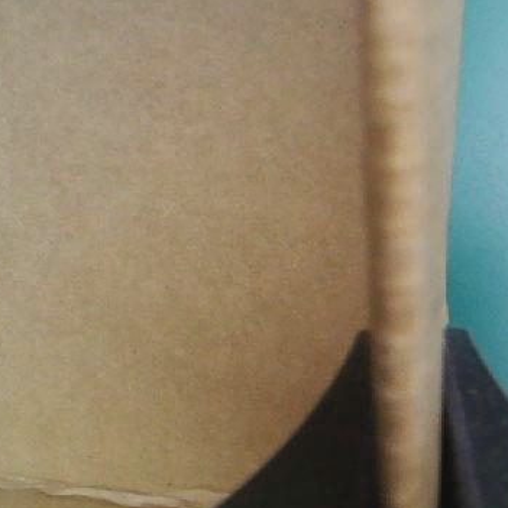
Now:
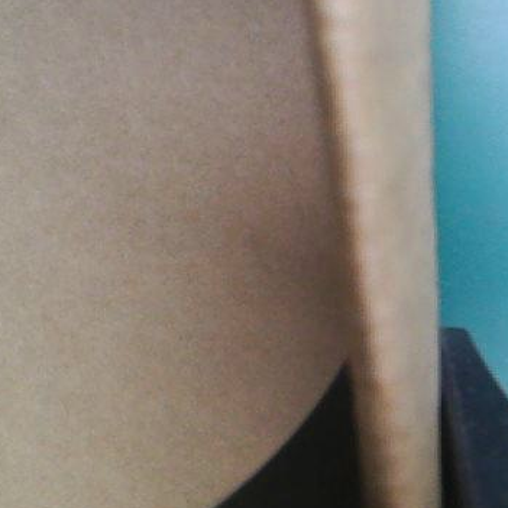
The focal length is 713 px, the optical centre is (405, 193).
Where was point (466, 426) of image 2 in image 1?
on the gripper
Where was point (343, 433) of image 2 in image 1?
on the gripper
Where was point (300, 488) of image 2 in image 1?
on the gripper
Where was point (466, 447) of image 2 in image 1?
on the gripper
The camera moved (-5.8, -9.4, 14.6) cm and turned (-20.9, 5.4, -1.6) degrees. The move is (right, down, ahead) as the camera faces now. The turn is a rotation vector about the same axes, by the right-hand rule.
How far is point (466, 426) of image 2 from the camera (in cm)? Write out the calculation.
In image 1: it moves with the camera, so can't triangulate
Depth ~ 8.8 cm
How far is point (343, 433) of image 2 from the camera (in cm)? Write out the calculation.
In image 1: it moves with the camera, so can't triangulate
Depth ~ 8.5 cm
